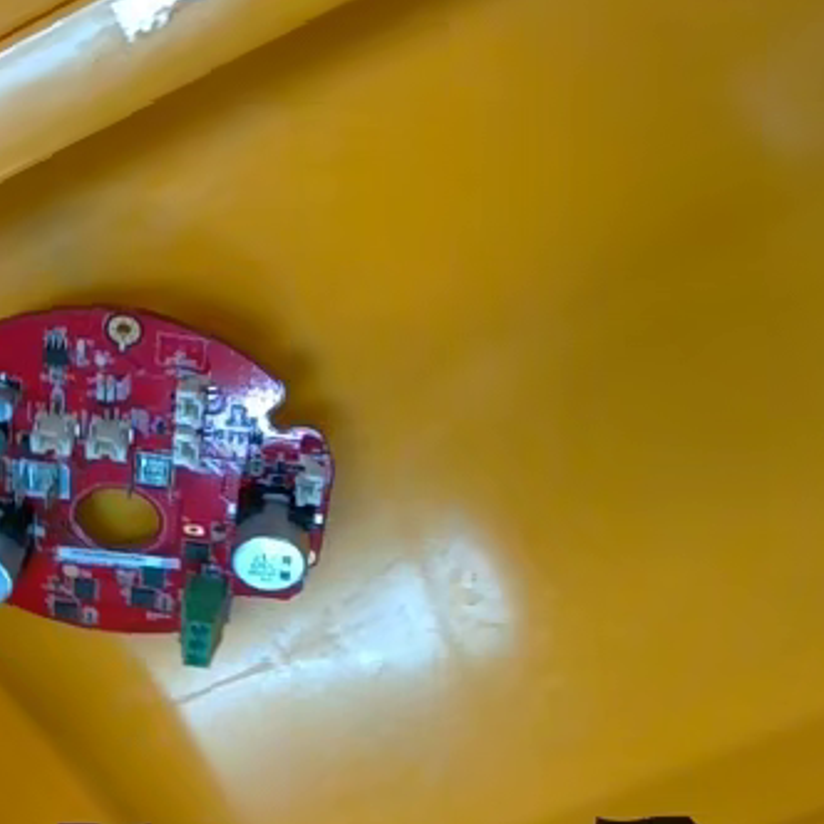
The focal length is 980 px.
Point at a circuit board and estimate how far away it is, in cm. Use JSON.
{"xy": [31, 423], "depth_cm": 20.3}
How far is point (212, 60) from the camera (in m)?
0.13
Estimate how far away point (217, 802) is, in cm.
27.1
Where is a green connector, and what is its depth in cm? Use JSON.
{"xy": [204, 604], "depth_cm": 22.3}
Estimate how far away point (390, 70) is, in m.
0.19
